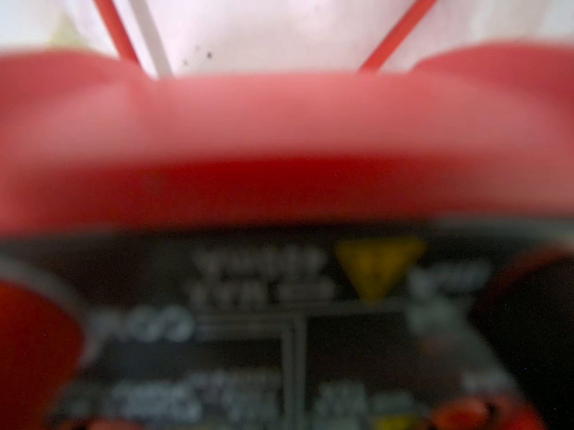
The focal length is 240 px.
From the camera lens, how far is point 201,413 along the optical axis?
6.4 cm

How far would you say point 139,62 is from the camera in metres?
0.059

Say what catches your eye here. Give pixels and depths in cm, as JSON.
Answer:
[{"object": "thin red leads", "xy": [117, 33], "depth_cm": 5.6}]

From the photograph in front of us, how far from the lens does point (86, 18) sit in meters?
0.055

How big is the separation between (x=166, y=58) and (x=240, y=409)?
0.257 ft

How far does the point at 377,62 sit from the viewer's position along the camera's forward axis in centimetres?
5.8

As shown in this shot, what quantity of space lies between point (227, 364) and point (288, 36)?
68 millimetres

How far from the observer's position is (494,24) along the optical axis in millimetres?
54

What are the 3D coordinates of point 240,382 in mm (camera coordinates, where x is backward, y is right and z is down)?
(-48, -9, 31)

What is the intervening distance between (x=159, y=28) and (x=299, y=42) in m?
0.033

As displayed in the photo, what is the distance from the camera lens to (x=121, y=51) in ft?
0.188

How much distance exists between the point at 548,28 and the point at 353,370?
3.36 inches

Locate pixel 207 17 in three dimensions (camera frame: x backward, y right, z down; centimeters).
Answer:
(-5.5, -1.8, -4.3)

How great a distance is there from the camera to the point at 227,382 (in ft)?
0.164

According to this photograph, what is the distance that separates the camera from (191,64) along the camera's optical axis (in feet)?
0.193
